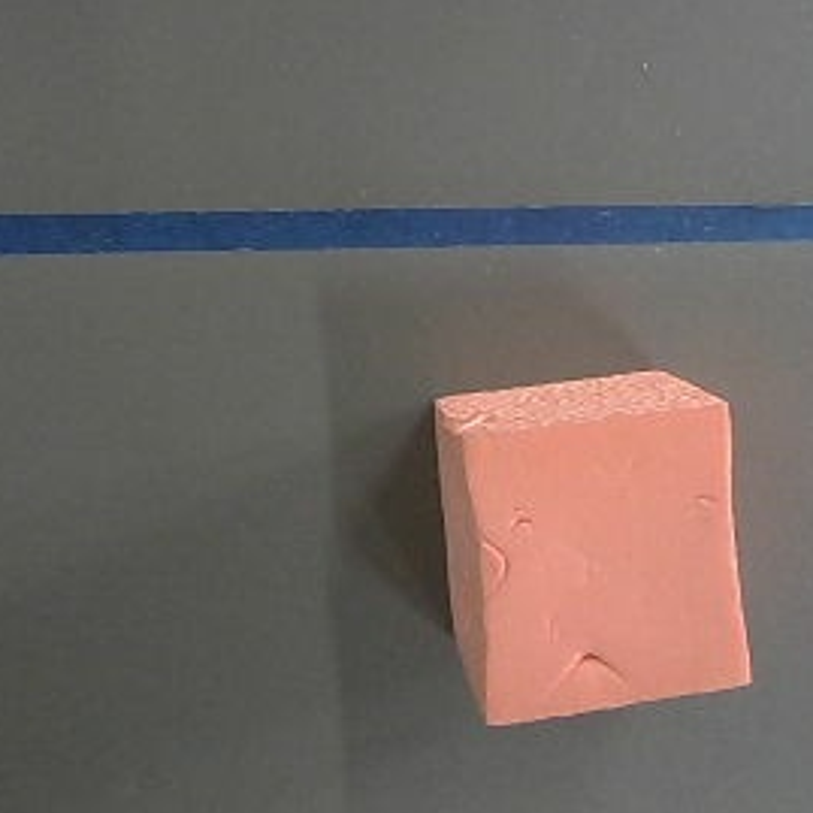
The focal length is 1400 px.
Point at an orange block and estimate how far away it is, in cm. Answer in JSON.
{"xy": [587, 488], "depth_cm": 28.3}
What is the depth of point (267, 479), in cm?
32.5
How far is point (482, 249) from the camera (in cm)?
33.3
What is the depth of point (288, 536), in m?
0.326
